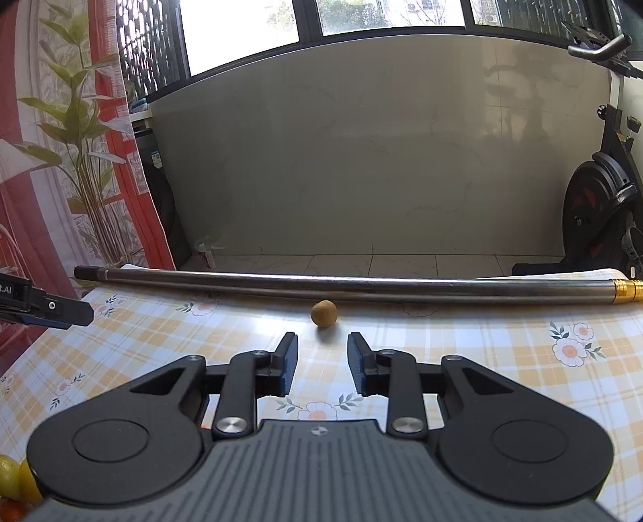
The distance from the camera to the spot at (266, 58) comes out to 1074 mm.
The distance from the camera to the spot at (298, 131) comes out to 1220 mm.
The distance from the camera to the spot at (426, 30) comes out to 911 mm.
